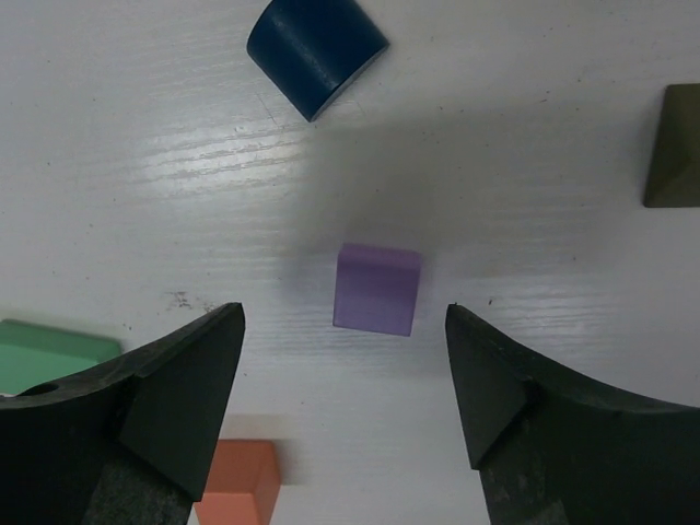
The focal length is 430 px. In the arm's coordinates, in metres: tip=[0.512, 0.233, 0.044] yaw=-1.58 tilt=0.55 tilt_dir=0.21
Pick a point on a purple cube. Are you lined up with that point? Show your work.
Purple cube: at (377, 289)
Spot straight below the gripper: (347, 304)
Offset right in the image: about 0.012 m
Offset up in the image: about 0.006 m
Image right, in the arm's axes = (cos(yaw), sin(yaw)) = (cos(-1.58), sin(-1.58)) = (-0.009, -1.000)
Image up, in the arm's axes = (-sin(yaw), cos(yaw)) = (1.000, -0.009)
Move = offset right * image right + offset up * image up = 0.012 * (-0.009, -1.000) + 0.006 * (1.000, -0.009) = (0.006, -0.012) m
Target = tip + move = (0.512, 0.233) + (0.006, -0.012) = (0.518, 0.221) m
Distance to move = sqrt(0.006^2 + (-0.012)^2) = 0.013 m
Lined up (within 0.02 m)? 0.013 < 0.02, so yes
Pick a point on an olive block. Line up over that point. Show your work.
Olive block: at (674, 148)
Spot straight below the gripper: (347, 304)
Offset right in the image: about 0.103 m
Offset up in the image: about 0.056 m
Image right, in the arm's axes = (cos(yaw), sin(yaw)) = (cos(-1.58), sin(-1.58)) = (-0.009, -1.000)
Image up, in the arm's axes = (-sin(yaw), cos(yaw)) = (1.000, -0.009)
Move = offset right * image right + offset up * image up = 0.103 * (-0.009, -1.000) + 0.056 * (1.000, -0.009) = (0.055, -0.104) m
Target = tip + move = (0.512, 0.233) + (0.055, -0.104) = (0.567, 0.129) m
Distance to move = sqrt(0.055^2 + (-0.104)^2) = 0.118 m
Already lined up (within 0.02 m)? 0.118 >= 0.02, so no
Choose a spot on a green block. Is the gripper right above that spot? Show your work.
Green block: at (49, 352)
Spot straight below the gripper: (347, 304)
Offset right in the image: about -0.129 m
Offset up in the image: about -0.030 m
Image right, in the arm's axes = (cos(yaw), sin(yaw)) = (cos(-1.58), sin(-1.58)) = (-0.009, -1.000)
Image up, in the arm's axes = (-sin(yaw), cos(yaw)) = (1.000, -0.009)
Move = offset right * image right + offset up * image up = -0.129 * (-0.009, -1.000) + (-0.030) * (1.000, -0.009) = (-0.029, 0.129) m
Target = tip + move = (0.512, 0.233) + (-0.029, 0.129) = (0.483, 0.362) m
Distance to move = sqrt((-0.029)^2 + 0.129^2) = 0.132 m
Lined up (within 0.02 m)? 0.132 >= 0.02, so no
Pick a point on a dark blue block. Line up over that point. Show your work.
Dark blue block: at (315, 46)
Spot straight below the gripper: (347, 304)
Offset right in the image: about -0.008 m
Offset up in the image: about 0.085 m
Image right, in the arm's axes = (cos(yaw), sin(yaw)) = (cos(-1.58), sin(-1.58)) = (-0.009, -1.000)
Image up, in the arm's axes = (-sin(yaw), cos(yaw)) = (1.000, -0.009)
Move = offset right * image right + offset up * image up = -0.008 * (-0.009, -1.000) + 0.085 * (1.000, -0.009) = (0.085, 0.007) m
Target = tip + move = (0.512, 0.233) + (0.085, 0.007) = (0.597, 0.240) m
Distance to move = sqrt(0.085^2 + 0.007^2) = 0.085 m
Already lined up (within 0.02 m)? 0.085 >= 0.02, so no
